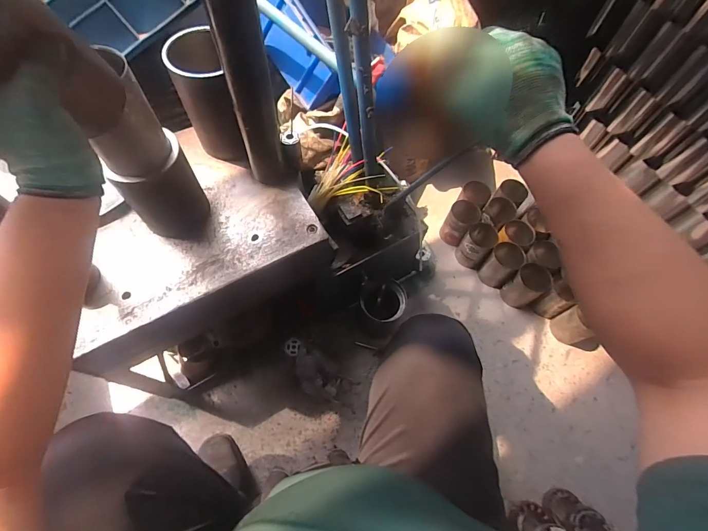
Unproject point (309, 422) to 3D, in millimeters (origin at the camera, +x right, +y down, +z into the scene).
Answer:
(-114, 404, 898)

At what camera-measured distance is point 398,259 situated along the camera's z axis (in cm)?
105.8

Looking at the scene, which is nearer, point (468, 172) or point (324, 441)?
point (324, 441)

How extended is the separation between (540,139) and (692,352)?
0.683 ft

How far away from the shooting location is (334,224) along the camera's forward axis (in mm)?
796

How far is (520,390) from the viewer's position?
0.950 m

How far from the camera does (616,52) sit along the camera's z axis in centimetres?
118.2

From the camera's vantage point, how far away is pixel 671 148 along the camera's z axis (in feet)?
3.836

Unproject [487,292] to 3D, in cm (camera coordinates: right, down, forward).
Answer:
(41.1, 8.5, 107.7)

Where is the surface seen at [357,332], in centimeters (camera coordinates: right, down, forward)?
(1.1, 18.6, 97.8)

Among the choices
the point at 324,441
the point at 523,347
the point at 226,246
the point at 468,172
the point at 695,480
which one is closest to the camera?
the point at 695,480

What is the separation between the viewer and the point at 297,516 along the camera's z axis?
362 millimetres

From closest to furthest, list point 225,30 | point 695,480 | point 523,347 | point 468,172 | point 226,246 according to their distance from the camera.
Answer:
point 695,480 → point 225,30 → point 226,246 → point 523,347 → point 468,172

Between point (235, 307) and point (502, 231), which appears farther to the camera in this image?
point (502, 231)

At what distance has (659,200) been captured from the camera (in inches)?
48.77

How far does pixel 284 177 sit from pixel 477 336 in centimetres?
72.0

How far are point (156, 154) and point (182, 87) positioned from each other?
17.1cm

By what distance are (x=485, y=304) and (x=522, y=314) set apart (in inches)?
4.48

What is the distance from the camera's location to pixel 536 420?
91.9 cm

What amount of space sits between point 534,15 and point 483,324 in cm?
99.7

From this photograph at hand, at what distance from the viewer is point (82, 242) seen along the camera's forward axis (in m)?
0.329

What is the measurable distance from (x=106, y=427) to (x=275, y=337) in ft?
1.657

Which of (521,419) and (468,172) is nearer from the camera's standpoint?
(521,419)
